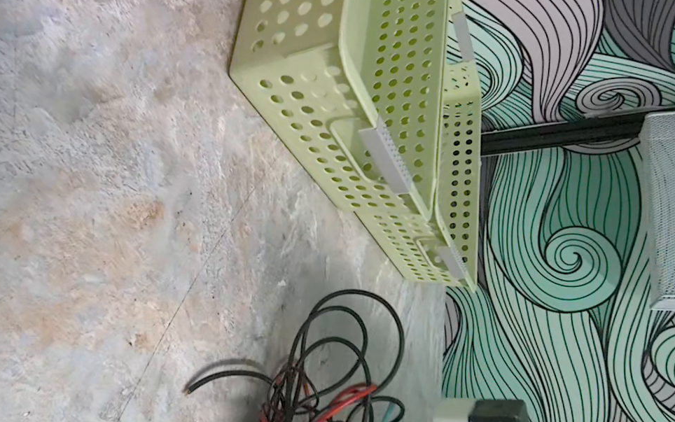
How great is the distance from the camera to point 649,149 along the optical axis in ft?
2.626

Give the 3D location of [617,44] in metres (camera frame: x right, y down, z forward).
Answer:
(0.393, -0.223, 0.780)

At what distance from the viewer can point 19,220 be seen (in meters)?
0.168

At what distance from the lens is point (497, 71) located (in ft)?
2.782

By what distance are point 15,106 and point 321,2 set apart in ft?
0.572

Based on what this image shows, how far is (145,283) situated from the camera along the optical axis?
0.739ft

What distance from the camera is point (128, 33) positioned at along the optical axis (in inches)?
8.94

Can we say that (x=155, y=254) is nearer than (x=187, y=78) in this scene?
Yes

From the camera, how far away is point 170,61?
253 millimetres

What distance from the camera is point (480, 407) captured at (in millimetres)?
271

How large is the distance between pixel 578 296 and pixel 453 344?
0.208m

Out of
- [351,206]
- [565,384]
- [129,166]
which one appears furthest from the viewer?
[565,384]

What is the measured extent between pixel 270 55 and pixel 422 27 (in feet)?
0.903

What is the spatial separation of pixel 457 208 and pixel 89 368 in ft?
1.766

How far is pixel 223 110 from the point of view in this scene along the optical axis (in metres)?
0.296

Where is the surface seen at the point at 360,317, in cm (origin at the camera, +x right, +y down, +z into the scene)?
(1.8, 9.8, 46.8)

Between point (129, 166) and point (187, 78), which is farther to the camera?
point (187, 78)

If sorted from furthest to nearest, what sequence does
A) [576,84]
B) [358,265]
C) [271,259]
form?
[576,84], [358,265], [271,259]

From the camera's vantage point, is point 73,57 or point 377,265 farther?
point 377,265

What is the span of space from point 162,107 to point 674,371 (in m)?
0.815

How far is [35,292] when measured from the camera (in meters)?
0.171

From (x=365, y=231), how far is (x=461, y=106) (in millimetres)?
297

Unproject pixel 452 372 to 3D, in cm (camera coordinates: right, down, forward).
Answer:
(19.2, 26.8, 86.6)
